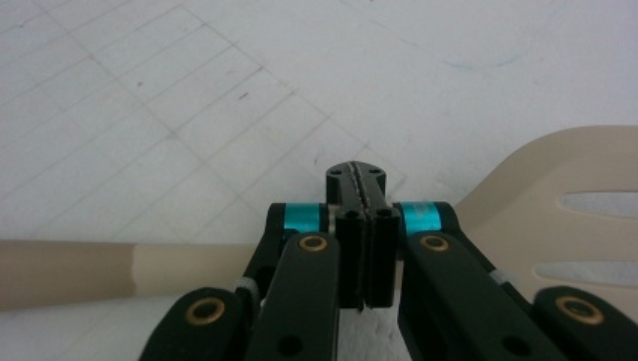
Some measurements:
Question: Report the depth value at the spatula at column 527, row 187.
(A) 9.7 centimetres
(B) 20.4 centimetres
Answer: A

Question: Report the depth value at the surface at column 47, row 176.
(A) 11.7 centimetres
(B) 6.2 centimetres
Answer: A

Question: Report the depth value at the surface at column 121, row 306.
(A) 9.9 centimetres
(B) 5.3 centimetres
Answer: A

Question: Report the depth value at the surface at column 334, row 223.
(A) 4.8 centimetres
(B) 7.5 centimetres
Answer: B

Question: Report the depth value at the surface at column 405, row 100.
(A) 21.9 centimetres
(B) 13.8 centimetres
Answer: B

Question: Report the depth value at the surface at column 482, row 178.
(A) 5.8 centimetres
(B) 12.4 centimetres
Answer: B

